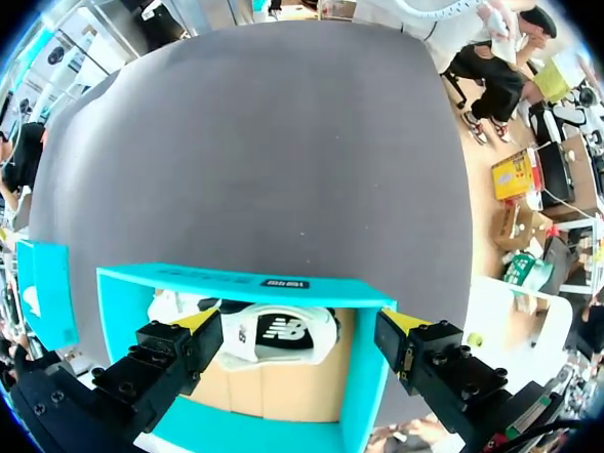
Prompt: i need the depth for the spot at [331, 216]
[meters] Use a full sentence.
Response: The spot at [331, 216] lies at roughly 0.332 m from the camera.

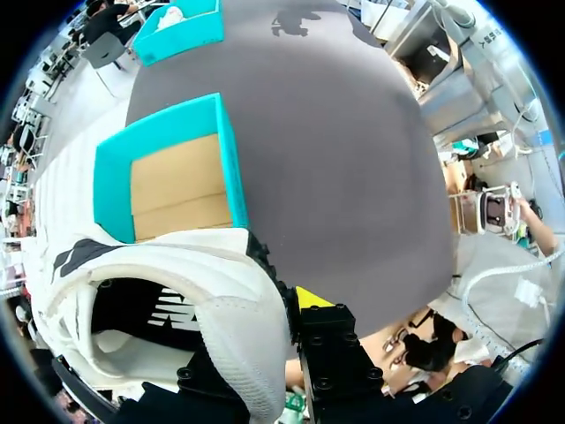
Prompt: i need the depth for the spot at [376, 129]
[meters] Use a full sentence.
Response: The spot at [376, 129] lies at roughly 0.422 m from the camera.

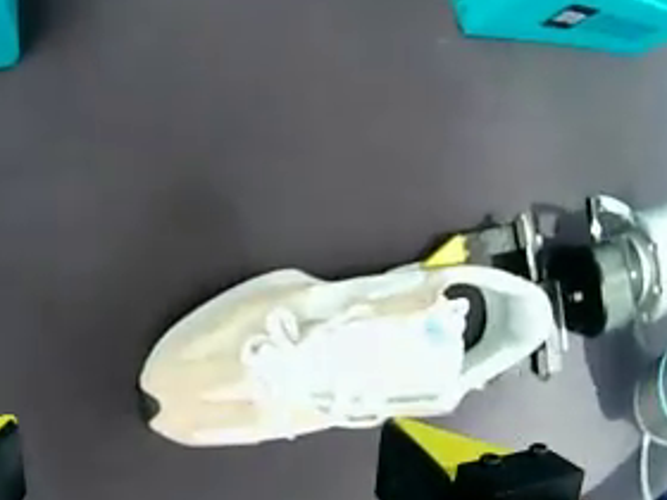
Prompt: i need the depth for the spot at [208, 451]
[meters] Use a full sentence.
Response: The spot at [208, 451] lies at roughly 0.346 m from the camera.

